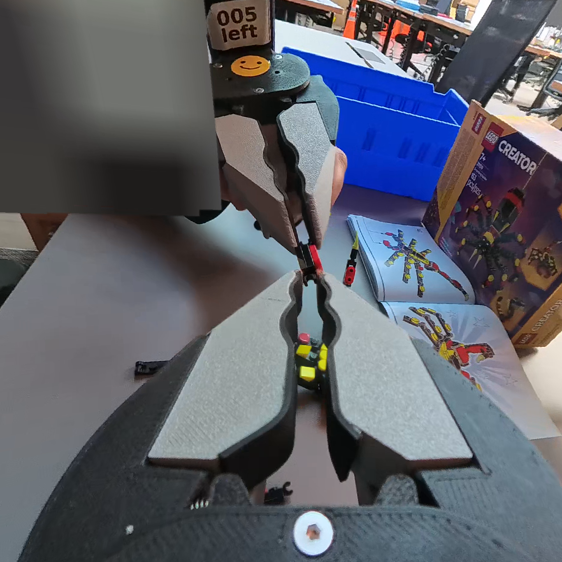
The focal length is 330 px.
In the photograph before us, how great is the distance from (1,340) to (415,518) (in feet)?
0.865

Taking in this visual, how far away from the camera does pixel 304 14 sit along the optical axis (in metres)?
2.761

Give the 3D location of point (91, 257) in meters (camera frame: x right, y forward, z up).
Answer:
(-0.153, 0.292, 0.017)

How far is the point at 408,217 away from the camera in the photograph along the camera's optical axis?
421mm

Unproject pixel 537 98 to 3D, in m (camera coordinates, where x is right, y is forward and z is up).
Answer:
(3.307, 4.121, 2.303)

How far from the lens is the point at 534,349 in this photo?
0.276 metres

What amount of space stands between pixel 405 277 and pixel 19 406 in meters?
0.298

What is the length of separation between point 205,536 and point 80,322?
23.0 centimetres

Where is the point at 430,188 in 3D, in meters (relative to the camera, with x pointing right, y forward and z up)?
(0.207, 0.446, 0.124)

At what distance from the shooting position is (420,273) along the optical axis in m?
0.315

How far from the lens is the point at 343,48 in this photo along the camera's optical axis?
146.0cm

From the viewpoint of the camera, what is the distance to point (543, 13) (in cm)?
110.2

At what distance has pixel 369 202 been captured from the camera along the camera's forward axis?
0.436 metres

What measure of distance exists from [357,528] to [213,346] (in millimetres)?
58

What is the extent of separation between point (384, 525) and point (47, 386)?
0.722 feet

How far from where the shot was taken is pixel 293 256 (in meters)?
0.328

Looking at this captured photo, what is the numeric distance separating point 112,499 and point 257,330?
0.052m

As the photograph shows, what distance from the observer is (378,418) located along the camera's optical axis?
2.68 inches
